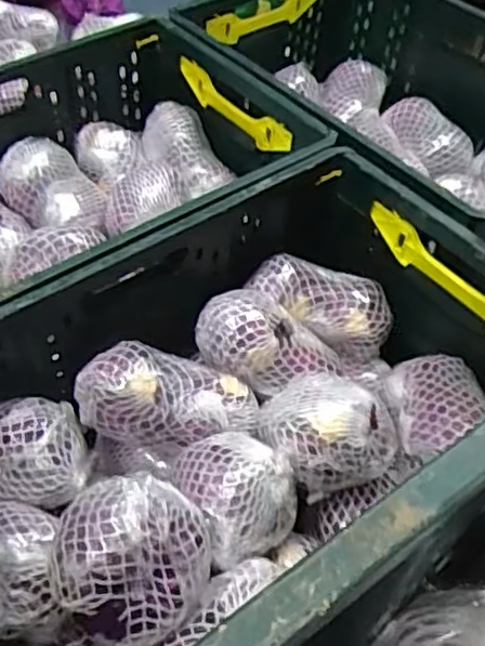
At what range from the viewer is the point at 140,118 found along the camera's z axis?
43.17 inches

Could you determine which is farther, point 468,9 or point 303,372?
point 468,9

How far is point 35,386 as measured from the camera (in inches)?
27.98

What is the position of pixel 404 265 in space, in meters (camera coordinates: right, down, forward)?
(0.182, -0.065, 0.776)

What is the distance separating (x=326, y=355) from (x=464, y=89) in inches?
24.95

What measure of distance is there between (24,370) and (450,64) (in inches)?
34.79

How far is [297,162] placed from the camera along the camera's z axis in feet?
2.436

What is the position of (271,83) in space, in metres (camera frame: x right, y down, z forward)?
(0.035, -0.306, 0.866)

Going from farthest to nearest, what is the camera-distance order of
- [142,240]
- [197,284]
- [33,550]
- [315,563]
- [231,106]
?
1. [231,106]
2. [197,284]
3. [142,240]
4. [33,550]
5. [315,563]

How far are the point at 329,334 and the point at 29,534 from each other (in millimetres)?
391

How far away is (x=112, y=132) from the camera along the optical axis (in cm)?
100.2

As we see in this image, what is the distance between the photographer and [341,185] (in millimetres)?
789

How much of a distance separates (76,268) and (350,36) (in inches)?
35.20

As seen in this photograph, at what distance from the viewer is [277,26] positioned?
1209 millimetres

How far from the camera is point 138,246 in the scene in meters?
0.657

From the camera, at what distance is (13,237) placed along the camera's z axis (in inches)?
33.51

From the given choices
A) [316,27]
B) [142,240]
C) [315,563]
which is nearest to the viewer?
[315,563]

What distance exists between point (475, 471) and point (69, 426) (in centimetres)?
52.3

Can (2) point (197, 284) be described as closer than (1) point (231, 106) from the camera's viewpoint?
Yes

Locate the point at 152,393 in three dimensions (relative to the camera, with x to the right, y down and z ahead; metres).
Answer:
(-0.088, 0.068, 0.643)

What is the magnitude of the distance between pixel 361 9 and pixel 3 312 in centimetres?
96.9

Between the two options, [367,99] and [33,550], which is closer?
[33,550]

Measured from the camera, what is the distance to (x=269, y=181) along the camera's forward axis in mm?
728
